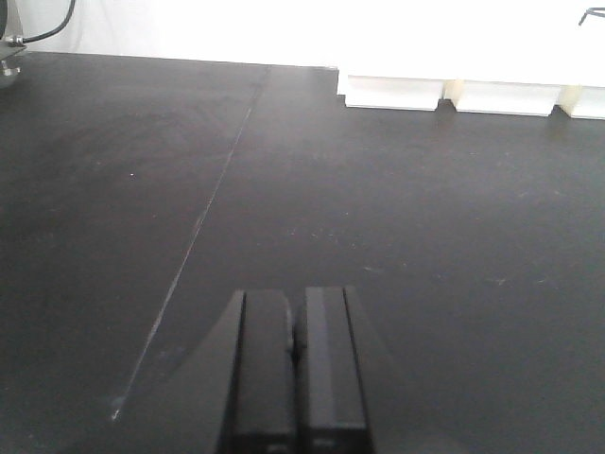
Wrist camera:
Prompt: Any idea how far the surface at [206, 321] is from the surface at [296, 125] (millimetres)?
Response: Around 351 mm.

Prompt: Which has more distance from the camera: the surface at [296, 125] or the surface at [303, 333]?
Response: The surface at [296, 125].

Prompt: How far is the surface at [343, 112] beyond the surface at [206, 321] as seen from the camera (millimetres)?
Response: Around 335 mm.

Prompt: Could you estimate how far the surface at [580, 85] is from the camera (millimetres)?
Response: Around 613 mm.

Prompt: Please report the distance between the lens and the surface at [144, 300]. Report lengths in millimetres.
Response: Around 332 mm.

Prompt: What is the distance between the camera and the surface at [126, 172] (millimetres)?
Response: Around 488 mm.

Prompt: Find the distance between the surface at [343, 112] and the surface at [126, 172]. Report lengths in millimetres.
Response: Around 309 mm.

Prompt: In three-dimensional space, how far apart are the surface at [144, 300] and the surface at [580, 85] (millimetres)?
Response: Around 599 mm.

